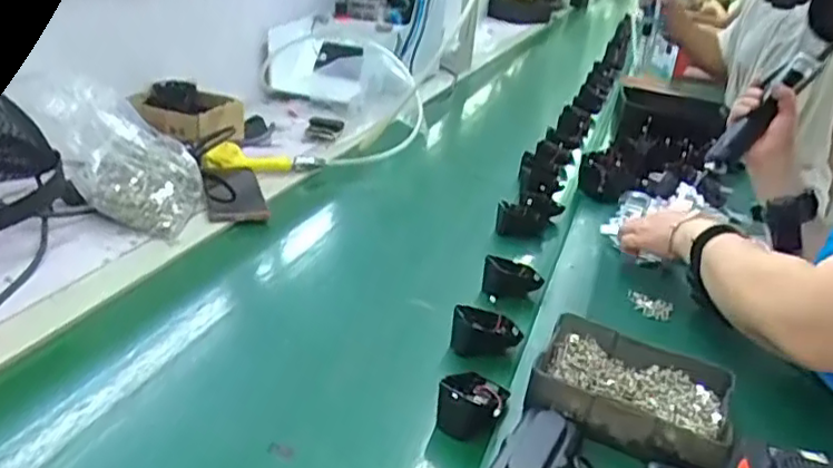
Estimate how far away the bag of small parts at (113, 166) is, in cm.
85.8
